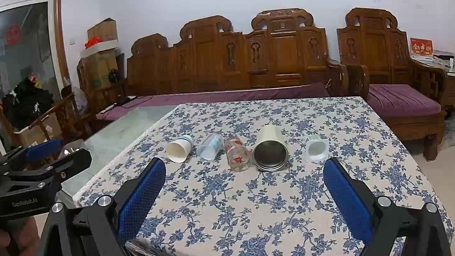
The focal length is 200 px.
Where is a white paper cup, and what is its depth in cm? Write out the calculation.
Location: (179, 148)
Edges: (170, 142), (189, 153)
Apparent size = √((189 - 170)² + (153 - 142)²) = 22 px
Actual size ≈ 6.5 cm
Depth = focal length · actual size / apparent size = 200 · 6.5 / 22 = 59.1 cm
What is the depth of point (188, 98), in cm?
159.5
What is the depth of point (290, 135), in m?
0.634
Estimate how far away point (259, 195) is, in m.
0.402
